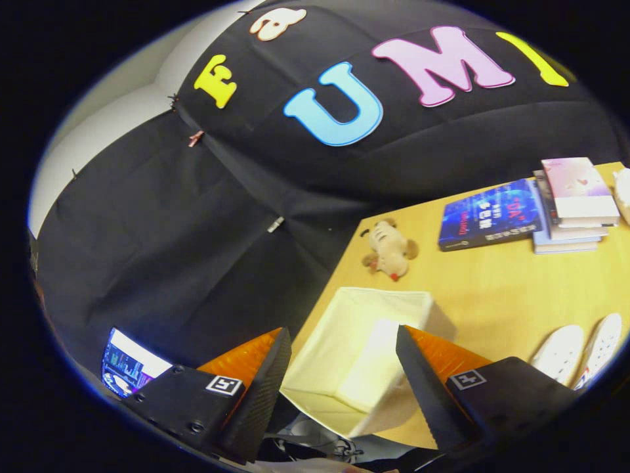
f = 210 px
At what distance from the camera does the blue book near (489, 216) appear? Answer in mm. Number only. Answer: 379
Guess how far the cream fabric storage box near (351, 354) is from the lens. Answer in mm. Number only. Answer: 404
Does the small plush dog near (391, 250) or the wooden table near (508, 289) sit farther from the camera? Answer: small plush dog
